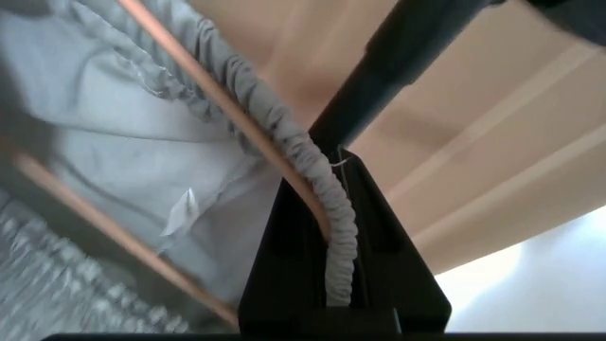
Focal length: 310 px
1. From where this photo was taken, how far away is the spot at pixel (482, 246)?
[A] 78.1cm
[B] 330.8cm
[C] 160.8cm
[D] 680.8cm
A
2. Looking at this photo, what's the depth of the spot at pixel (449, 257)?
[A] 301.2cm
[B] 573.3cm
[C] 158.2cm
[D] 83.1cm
D
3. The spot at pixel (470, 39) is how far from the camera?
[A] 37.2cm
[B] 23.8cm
A
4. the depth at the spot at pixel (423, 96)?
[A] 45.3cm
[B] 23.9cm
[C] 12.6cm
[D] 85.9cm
A
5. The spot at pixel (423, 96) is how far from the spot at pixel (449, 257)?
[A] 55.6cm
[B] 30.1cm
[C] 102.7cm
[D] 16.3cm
A
